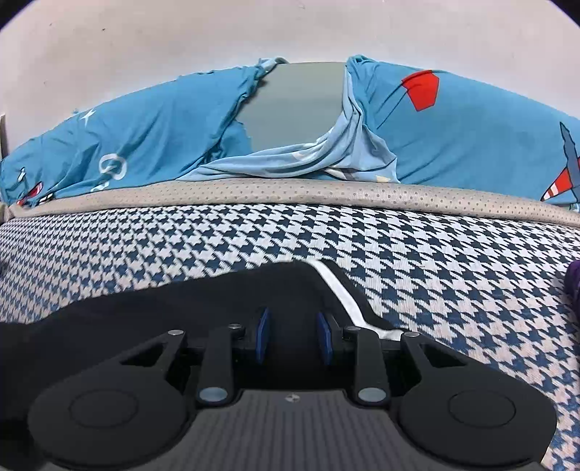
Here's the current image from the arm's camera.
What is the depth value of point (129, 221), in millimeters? 315mm
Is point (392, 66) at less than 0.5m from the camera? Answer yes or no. yes
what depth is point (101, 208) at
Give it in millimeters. 366mm
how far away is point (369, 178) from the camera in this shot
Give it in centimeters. 30.3cm
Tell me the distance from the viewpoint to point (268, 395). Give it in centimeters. 5.7cm
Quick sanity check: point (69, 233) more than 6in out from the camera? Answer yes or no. yes
